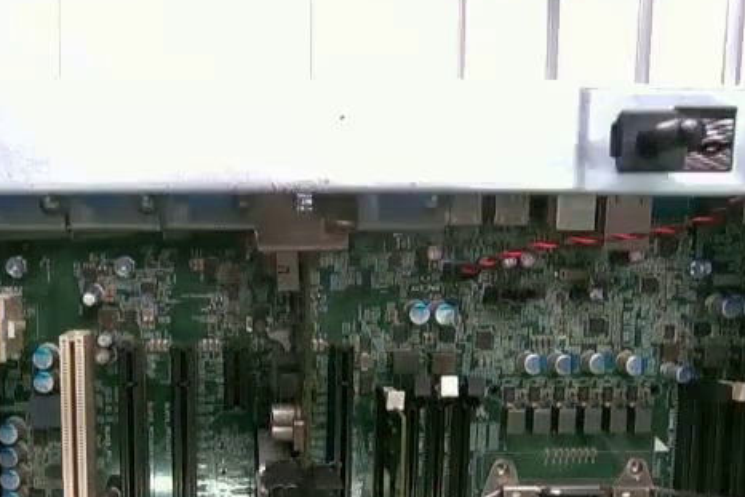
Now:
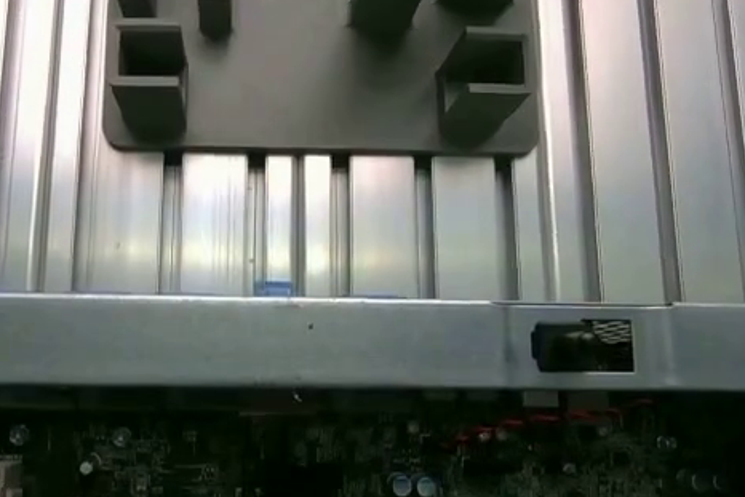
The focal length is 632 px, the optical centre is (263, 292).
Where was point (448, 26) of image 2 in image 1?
out of view
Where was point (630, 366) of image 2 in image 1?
[728, 165]
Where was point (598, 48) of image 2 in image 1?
out of view
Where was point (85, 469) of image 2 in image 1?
[88, 300]
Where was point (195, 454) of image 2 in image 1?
[203, 283]
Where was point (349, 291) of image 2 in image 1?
hidden
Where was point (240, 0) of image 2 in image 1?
out of view
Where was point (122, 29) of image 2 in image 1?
out of view
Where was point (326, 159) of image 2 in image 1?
out of view
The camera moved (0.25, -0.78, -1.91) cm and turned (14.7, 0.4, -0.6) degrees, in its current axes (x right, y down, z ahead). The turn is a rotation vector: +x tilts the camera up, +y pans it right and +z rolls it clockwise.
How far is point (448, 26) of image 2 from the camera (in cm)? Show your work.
In image 1: out of view, so can't triangulate
Depth by eye ~ 31.1 cm
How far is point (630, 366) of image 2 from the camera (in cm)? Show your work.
In image 1: (728, 165)
Lens distortion: small
With the camera's turn undone = (728, 165) rotated by (-14.7, -0.4, 0.6) degrees = (714, 334)
Parallax in x = 714 - 630 = 84 px
Pixels from centre = 714 - 263 = 451 px
Depth = (focal length * move right - pixels from centre * move ahead) / parallax = (632 * 0.25 - 451 * (-1.91)) / 84 = (158 - (-861.41)) / 84 = 1019.41 / 84 = 12.1 cm
